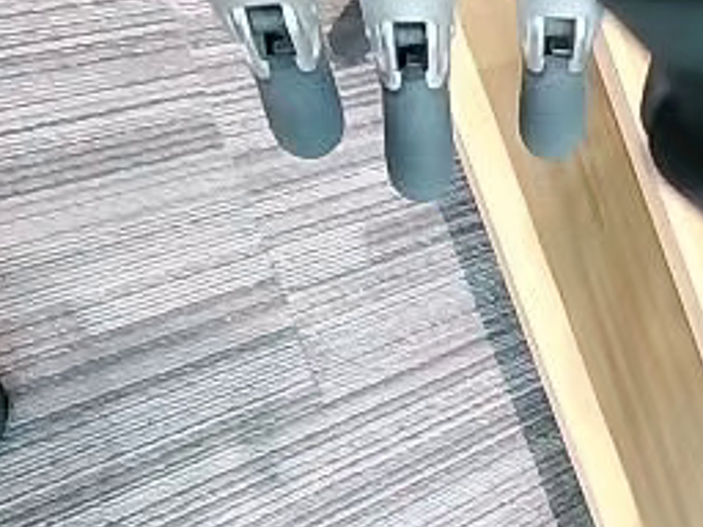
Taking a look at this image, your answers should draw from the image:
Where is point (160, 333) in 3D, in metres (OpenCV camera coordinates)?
(-0.118, 0.045, 0.546)

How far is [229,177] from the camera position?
1.882ft

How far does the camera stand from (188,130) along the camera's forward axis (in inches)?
22.39

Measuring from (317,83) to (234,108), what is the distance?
0.43 meters

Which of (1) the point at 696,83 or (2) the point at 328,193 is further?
(2) the point at 328,193

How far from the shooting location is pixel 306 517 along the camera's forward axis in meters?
0.56

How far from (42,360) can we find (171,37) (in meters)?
0.22

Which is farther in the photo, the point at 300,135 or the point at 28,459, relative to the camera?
the point at 28,459

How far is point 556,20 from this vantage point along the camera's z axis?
15.0cm

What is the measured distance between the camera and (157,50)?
1.870 ft

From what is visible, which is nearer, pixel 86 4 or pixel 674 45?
pixel 674 45

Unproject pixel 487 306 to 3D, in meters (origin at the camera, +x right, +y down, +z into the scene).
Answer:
(0.105, 0.033, 0.625)

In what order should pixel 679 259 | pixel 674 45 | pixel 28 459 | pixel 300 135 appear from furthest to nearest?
pixel 28 459
pixel 679 259
pixel 300 135
pixel 674 45

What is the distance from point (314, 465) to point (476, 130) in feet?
0.82

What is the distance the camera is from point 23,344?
0.52 m

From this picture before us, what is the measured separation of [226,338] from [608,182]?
0.912 feet

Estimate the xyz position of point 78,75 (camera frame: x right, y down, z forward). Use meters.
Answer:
(-0.167, -0.117, 0.552)

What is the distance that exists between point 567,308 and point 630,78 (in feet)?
0.62

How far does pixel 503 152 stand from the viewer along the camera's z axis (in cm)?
53.4

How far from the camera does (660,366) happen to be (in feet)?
1.79

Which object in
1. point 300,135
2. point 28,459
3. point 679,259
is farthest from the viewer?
point 28,459

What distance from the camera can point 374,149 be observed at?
0.61 meters

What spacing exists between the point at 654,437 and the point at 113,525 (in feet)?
1.15
